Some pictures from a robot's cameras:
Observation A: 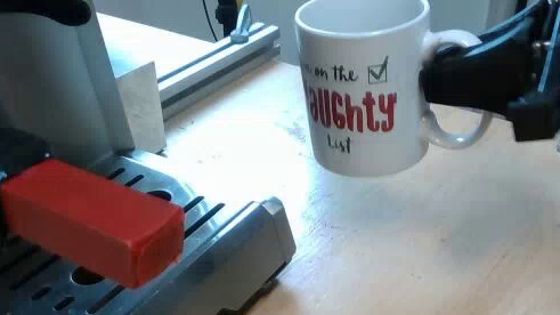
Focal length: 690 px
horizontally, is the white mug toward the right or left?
right
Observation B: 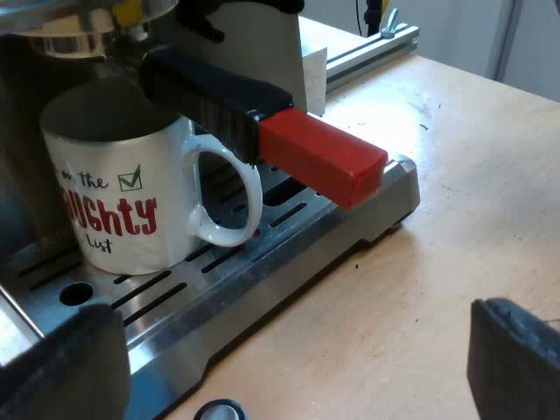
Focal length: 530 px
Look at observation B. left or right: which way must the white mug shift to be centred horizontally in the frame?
right
